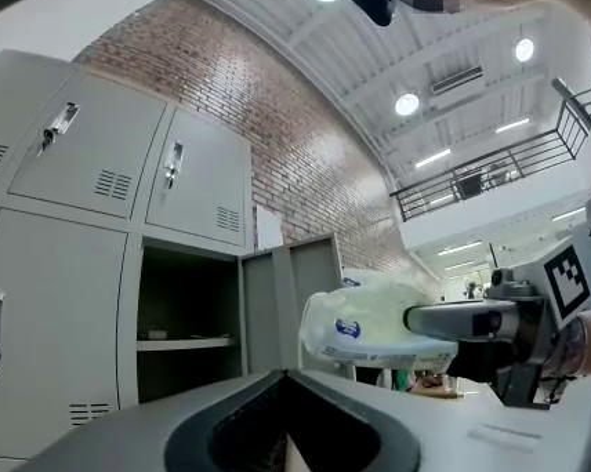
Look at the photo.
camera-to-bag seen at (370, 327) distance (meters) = 0.18
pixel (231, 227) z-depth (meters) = 0.56
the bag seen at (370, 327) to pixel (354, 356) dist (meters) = 0.03
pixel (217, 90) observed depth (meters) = 1.44
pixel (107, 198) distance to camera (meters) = 0.33
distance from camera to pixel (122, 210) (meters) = 0.35
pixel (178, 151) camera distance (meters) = 0.51
